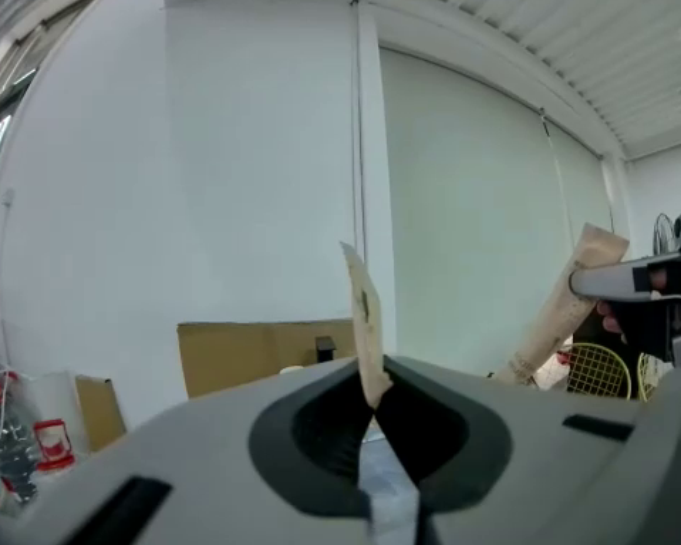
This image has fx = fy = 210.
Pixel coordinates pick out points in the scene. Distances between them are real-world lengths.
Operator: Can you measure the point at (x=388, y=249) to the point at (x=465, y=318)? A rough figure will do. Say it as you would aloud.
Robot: six hundred twenty-three millimetres
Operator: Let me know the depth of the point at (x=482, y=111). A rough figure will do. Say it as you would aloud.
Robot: one thousand forty-six millimetres
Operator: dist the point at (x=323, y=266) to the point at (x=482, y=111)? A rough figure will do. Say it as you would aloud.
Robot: one thousand five hundred thirty-five millimetres
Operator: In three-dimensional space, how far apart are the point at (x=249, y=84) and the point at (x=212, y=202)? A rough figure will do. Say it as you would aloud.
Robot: five hundred six millimetres
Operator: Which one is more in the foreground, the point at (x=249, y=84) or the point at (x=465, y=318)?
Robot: the point at (x=249, y=84)
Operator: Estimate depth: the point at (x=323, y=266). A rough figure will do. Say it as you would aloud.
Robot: six hundred ninety-four millimetres
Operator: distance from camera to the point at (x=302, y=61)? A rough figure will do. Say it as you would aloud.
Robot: six hundred seventy-eight millimetres
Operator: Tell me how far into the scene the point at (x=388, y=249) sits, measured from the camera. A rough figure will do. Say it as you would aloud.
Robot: seven hundred two millimetres
